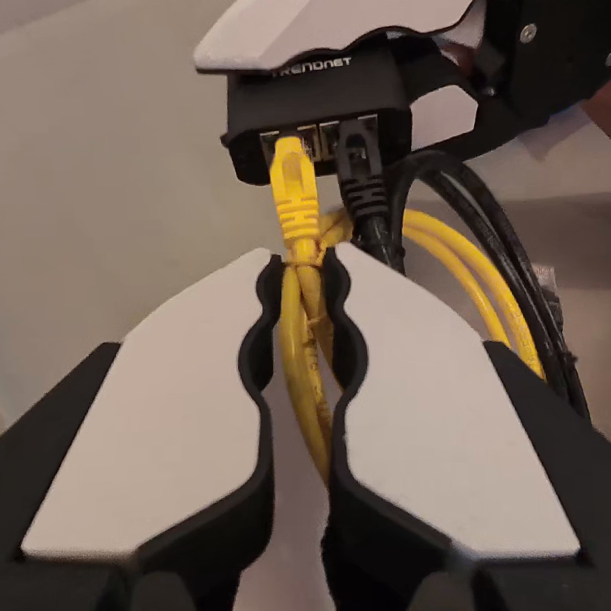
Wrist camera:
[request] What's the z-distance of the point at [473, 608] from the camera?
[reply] 0.058 m.
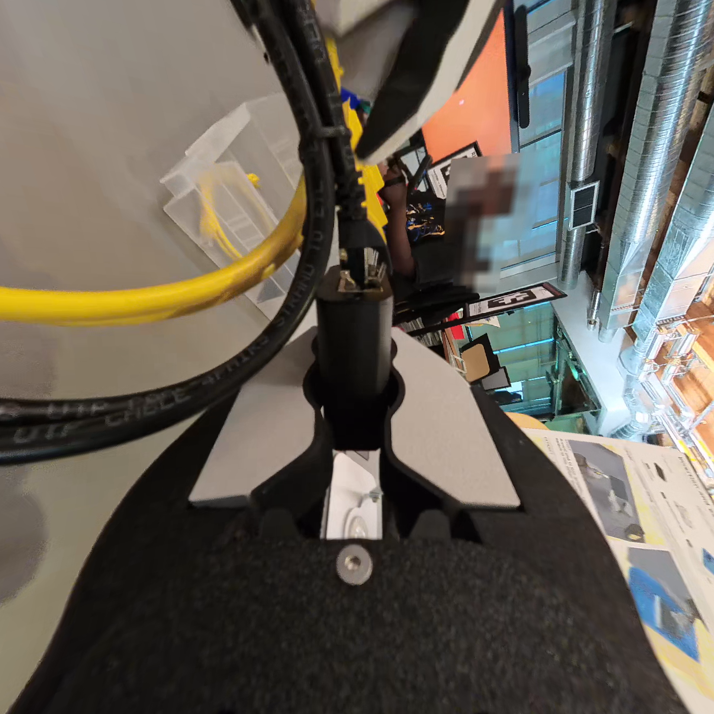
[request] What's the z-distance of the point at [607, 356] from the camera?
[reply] 4.899 m.
